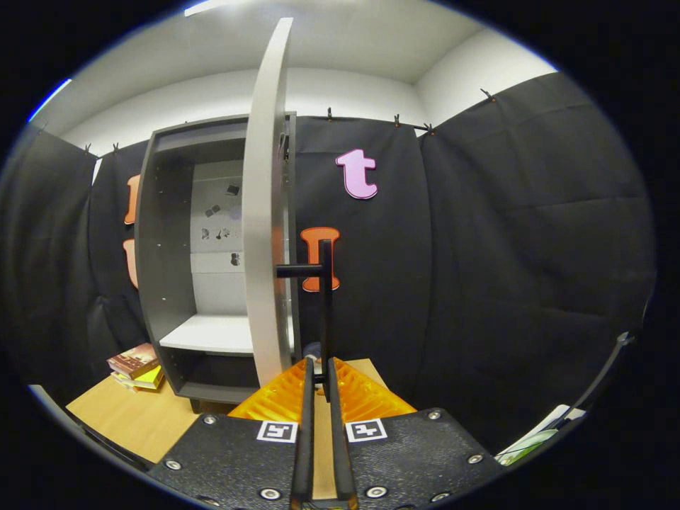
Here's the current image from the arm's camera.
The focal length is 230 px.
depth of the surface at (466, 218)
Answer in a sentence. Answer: It's about 36 in away.
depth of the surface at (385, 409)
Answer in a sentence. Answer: It's about 3 in away.
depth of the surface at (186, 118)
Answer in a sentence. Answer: It's about 33 in away.
